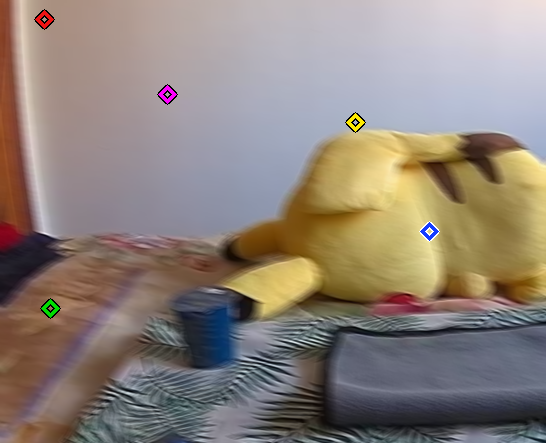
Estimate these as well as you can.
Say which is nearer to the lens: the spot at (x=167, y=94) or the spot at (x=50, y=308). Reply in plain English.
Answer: Of the spot at (x=167, y=94) and the spot at (x=50, y=308), the camera is closer to the spot at (x=50, y=308).
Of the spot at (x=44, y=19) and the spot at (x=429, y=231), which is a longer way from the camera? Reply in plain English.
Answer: Out of the spot at (x=44, y=19) and the spot at (x=429, y=231), the one further from the camera is the spot at (x=44, y=19).
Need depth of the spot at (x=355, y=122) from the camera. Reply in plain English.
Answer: The camera sees the spot at (x=355, y=122) at a depth of 1.683 m.
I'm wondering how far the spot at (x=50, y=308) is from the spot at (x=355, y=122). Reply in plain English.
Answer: As the crow flies, the spot at (x=355, y=122) to the spot at (x=50, y=308) is 1.151 m.
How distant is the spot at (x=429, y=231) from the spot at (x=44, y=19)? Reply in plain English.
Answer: The direct distance between the spot at (x=44, y=19) and the spot at (x=429, y=231) works out to 1.540 m.
